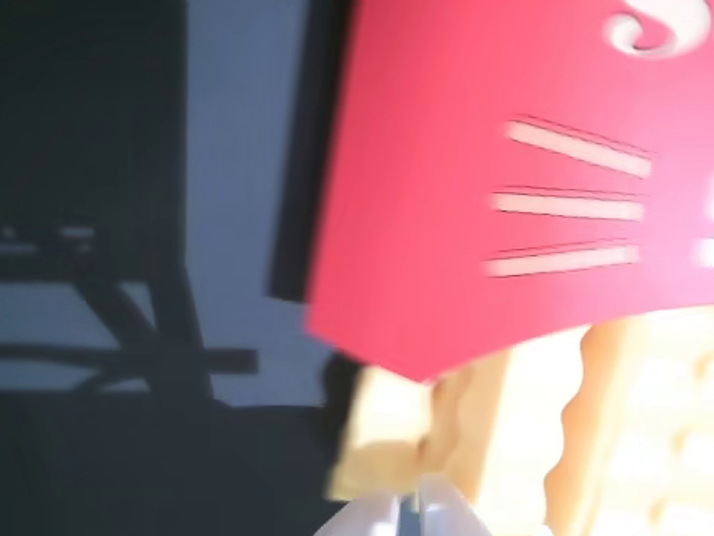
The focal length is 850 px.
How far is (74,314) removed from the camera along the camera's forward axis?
0.479ft

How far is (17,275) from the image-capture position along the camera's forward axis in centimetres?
14.6

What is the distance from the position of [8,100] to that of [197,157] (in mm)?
41

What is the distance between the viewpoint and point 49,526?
0.157 metres

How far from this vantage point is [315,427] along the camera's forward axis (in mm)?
144

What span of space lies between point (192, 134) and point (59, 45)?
3.2cm

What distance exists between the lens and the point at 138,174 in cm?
13.9

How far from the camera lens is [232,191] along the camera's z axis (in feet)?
0.453

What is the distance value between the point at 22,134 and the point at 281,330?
6.1 cm

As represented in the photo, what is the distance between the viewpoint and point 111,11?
13.4 centimetres

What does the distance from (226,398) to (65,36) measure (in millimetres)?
71

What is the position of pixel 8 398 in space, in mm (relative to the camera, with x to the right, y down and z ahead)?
(-71, 26, 152)

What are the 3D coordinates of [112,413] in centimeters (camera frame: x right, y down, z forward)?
(-4.6, 2.7, 14.9)

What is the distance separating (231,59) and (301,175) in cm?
2.3

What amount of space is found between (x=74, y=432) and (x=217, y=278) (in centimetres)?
4.4

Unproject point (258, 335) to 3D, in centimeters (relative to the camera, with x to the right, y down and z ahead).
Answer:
(-1.7, 1.1, 14.2)

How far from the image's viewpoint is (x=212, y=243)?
0.460ft

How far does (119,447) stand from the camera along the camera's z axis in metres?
0.150
